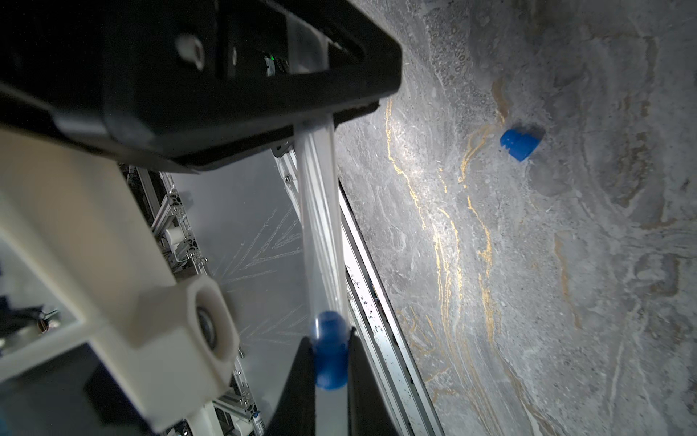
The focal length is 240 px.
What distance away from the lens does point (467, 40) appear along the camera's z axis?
0.183 meters

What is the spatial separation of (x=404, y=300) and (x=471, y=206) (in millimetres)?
119

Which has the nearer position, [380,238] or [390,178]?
[390,178]

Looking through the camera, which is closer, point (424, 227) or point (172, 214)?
point (424, 227)

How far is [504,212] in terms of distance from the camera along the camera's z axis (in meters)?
0.192

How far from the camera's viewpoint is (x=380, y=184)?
0.256 metres

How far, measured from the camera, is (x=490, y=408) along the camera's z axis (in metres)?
0.232

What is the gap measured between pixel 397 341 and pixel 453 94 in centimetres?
24.6

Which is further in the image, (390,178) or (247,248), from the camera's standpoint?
(247,248)

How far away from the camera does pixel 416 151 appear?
0.225 metres

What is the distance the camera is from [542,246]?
181mm

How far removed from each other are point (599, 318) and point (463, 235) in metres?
0.098

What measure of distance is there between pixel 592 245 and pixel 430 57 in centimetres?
17.3

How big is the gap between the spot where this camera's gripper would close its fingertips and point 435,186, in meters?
0.170

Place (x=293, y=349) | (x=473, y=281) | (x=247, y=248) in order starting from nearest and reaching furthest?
(x=473, y=281)
(x=293, y=349)
(x=247, y=248)

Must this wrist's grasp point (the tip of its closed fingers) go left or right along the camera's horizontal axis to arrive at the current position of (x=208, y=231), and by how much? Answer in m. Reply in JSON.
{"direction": "left", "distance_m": 0.293}

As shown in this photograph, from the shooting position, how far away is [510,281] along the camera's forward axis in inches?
7.84

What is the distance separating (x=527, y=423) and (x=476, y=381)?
0.044 meters

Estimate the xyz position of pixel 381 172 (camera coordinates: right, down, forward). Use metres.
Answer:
(0.045, -0.040, 0.253)

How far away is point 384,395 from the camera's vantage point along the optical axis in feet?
0.272

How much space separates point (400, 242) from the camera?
0.840ft

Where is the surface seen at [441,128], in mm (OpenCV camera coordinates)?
(88, -68, 208)

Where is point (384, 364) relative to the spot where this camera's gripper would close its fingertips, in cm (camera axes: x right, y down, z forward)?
(1.4, -0.6, -1.7)

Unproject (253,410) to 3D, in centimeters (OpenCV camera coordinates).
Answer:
(-21.0, 45.9, 61.1)

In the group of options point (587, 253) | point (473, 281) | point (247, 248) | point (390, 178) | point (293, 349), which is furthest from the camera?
point (247, 248)

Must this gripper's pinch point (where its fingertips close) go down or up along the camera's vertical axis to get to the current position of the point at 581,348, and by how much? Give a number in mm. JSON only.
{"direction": "down", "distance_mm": 42}

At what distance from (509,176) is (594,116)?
54 mm
